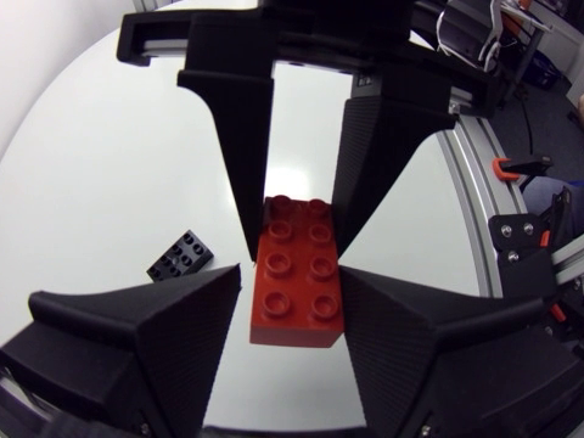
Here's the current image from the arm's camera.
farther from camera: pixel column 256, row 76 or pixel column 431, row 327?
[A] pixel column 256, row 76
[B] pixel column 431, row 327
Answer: A
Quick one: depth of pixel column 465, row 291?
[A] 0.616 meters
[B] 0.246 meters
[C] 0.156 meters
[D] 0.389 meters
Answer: B
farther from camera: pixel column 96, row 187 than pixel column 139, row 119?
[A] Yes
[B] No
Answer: B
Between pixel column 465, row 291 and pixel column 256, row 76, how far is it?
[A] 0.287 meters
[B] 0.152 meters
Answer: A
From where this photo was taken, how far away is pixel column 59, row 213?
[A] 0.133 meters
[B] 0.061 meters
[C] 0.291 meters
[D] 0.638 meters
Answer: C
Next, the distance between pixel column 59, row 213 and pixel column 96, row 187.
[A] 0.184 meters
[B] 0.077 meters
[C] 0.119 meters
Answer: B
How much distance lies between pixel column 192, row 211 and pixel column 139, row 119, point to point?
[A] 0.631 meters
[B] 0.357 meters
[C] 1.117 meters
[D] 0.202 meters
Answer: D
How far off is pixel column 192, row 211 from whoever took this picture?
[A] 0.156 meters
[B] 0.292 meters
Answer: B
